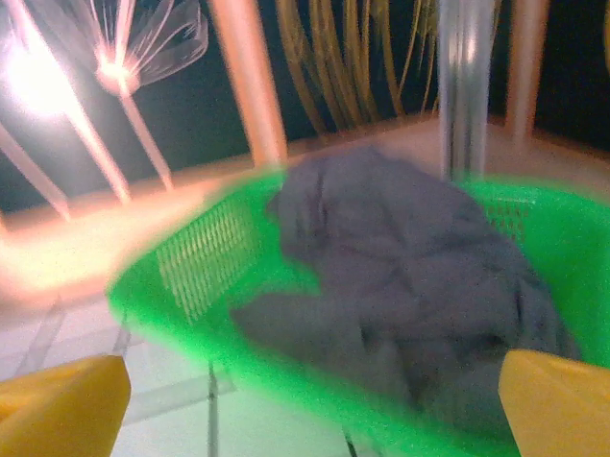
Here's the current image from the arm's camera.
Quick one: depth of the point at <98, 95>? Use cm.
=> 40.5
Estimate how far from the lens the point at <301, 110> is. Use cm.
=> 45.9
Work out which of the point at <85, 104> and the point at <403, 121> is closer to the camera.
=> point at <85, 104>
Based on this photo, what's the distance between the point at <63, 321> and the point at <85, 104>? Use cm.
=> 26.7
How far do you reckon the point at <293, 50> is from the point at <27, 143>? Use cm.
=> 31.0
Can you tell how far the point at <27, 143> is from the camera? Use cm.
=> 41.1
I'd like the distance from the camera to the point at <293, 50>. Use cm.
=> 42.5
